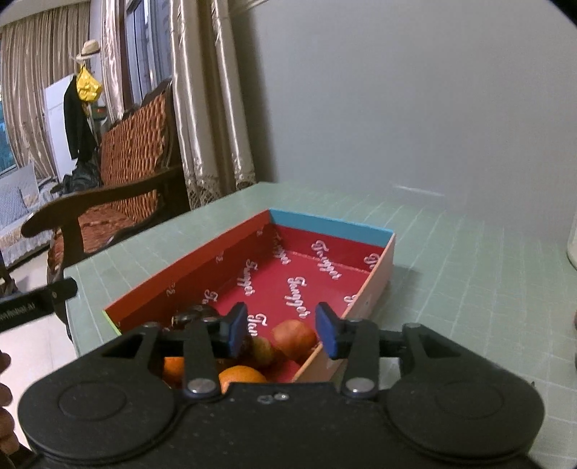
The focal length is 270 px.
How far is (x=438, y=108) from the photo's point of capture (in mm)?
373

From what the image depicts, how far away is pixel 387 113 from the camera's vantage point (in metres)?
0.451

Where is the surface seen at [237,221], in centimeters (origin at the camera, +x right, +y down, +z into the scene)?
(-7.8, -4.2, 47.2)

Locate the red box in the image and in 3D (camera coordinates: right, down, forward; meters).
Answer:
[191,264], at (-0.092, 0.020, 0.262)

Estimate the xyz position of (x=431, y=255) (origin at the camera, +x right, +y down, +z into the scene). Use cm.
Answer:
(19.3, 1.4, 30.9)

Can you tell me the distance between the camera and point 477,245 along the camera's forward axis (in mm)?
309

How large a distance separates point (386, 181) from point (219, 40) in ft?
1.842

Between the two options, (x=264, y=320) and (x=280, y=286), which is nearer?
(x=264, y=320)

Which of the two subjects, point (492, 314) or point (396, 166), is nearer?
point (492, 314)

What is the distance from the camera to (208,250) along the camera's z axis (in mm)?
278

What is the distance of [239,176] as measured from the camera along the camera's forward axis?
0.722 metres

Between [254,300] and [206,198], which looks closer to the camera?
[254,300]

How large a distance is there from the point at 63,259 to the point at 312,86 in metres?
0.812

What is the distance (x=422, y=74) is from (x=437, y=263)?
0.344 m

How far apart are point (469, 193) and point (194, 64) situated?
714 millimetres

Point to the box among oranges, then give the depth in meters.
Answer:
[239,375], 0.151 meters

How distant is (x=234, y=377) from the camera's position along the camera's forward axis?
0.493 feet

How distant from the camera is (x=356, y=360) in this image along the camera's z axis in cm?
6.7

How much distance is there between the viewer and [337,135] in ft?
1.814
